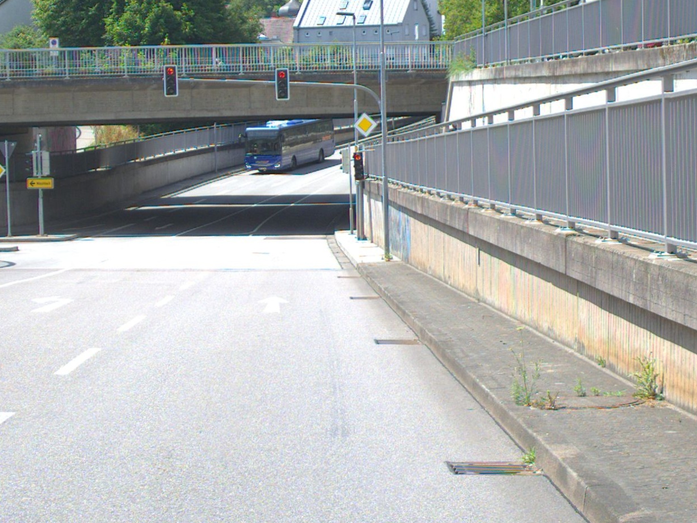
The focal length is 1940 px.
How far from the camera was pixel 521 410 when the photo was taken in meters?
13.2

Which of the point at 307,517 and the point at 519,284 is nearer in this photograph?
the point at 307,517

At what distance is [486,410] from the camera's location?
1432cm

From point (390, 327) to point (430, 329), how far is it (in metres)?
0.68

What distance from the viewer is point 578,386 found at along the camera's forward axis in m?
14.6

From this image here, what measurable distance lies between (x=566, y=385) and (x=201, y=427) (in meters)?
2.97

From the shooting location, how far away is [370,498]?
33.1 ft

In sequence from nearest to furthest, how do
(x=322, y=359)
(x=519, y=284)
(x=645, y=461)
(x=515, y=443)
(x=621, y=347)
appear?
(x=645, y=461)
(x=515, y=443)
(x=621, y=347)
(x=322, y=359)
(x=519, y=284)

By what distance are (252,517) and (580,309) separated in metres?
9.18

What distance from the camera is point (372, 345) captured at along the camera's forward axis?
2064 centimetres

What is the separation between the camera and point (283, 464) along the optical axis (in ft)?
37.3

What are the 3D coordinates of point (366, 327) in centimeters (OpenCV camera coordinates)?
(22, 81, 2379)

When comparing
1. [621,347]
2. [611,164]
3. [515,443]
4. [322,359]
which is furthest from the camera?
[322,359]

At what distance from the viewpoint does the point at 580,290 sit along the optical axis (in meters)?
18.2

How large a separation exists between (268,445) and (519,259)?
11.5 meters

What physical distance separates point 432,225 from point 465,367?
75.4 ft

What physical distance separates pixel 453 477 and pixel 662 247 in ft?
15.2

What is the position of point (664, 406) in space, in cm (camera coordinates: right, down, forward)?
(211, 96, 1300)

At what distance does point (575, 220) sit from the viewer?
20935 millimetres

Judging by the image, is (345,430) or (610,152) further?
(610,152)

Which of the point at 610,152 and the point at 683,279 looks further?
the point at 610,152

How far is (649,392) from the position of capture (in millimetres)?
13832

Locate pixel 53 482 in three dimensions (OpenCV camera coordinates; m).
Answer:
(-1.61, 1.20, 10.62)
